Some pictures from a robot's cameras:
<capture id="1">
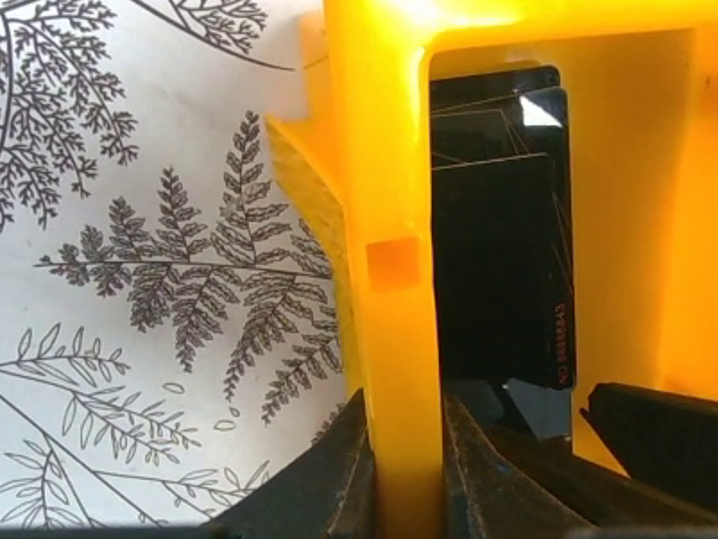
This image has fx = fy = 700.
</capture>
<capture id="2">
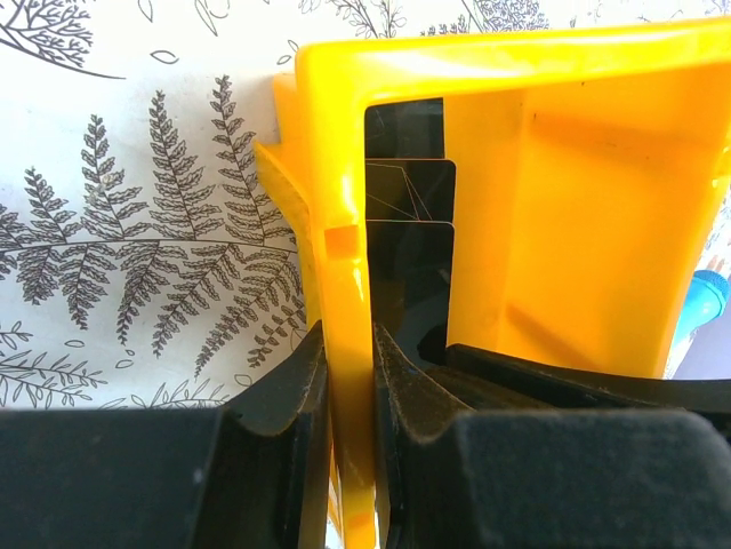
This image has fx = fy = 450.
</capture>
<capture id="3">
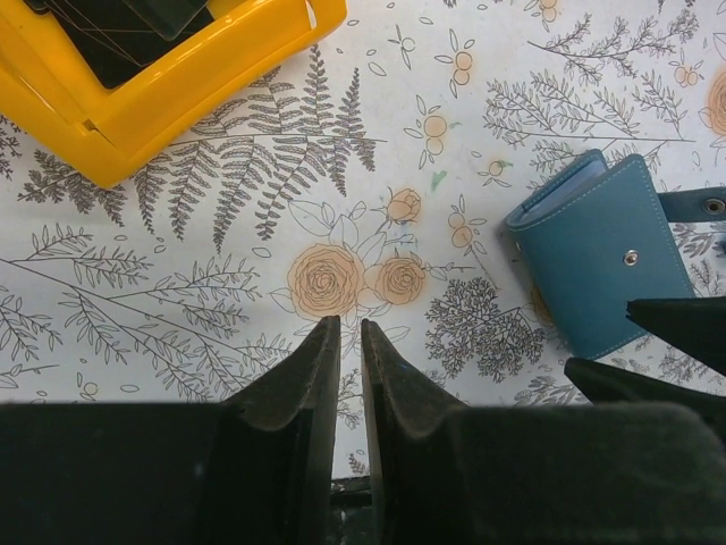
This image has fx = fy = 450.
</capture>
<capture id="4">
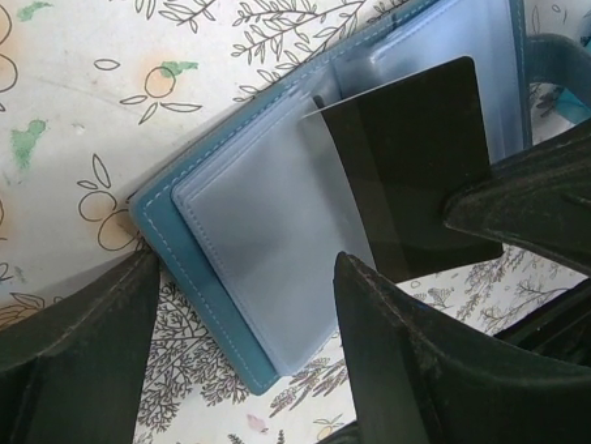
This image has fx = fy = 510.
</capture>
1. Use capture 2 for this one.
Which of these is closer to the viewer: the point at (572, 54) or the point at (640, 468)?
The point at (640, 468) is closer to the camera.
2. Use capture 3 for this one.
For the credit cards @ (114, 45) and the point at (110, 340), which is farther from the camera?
The point at (110, 340).
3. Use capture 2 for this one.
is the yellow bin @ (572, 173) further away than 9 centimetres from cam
yes
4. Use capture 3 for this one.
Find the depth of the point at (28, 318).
About 19.3 centimetres.
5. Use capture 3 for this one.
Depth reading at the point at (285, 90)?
Approximately 20.7 centimetres.
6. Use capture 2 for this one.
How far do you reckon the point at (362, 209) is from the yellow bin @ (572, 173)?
Looks like 11.3 centimetres.
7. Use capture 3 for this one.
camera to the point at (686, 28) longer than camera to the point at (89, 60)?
yes
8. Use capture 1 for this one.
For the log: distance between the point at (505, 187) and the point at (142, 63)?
Straight line: 8.2 centimetres.
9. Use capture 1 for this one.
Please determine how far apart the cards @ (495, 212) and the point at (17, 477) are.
About 12.8 centimetres.
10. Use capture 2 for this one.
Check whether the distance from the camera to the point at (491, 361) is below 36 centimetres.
yes
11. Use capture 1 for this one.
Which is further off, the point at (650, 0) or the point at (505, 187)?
Looks like the point at (505, 187).
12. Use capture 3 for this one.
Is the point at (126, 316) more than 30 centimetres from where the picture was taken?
no
